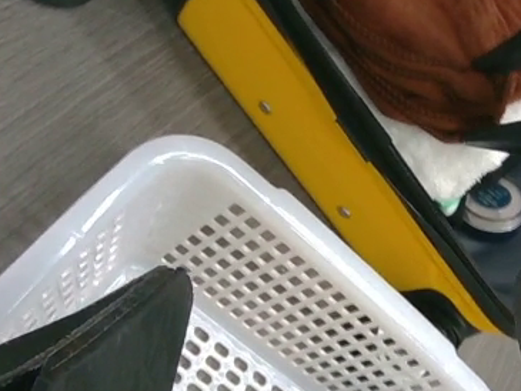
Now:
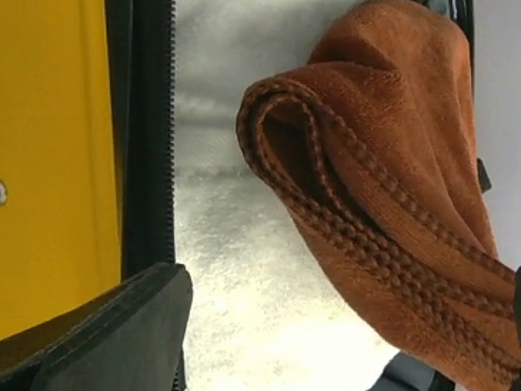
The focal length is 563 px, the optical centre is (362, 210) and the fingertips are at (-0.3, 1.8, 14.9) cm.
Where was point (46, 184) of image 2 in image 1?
[280, 88]
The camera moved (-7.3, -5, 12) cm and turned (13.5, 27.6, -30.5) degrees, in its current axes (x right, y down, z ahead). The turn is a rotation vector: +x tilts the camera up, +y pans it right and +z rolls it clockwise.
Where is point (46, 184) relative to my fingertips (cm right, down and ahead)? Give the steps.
In image 1: (280, 88)
Lens distortion: small
Without the rotation = (280, 88) rotated by (-13.5, -27.6, 30.5) degrees = (34, 102)
Parallax in y = 102 − 184 = -82 px
Pixels from centre = 102 − 210 = -108 px
Depth = (focal length × move down − pixels from centre × move ahead) ÷ parallax = (563 × (-5) − (-108) × 12) ÷ (-82) = (-2815 − (-1296)) ÷ (-82) = -1519 ÷ (-82) = 18.5 cm
Right of the camera = (x − centre x) × depth ÷ focal length = (46 − 362) × 18.5 ÷ 563 = -10.4 cm
Down from the camera = (y − centre y) × depth ÷ focal length = (184 − 210) × 18.5 ÷ 563 = -0.9 cm
From the fingertips = (right, down, depth) − fingertips = (-10.4, -0.9, 18.5) − (-0.3, 1.8, 14.9) = (-10.1, -2.7, 3.6) cm
Between the fingers? no
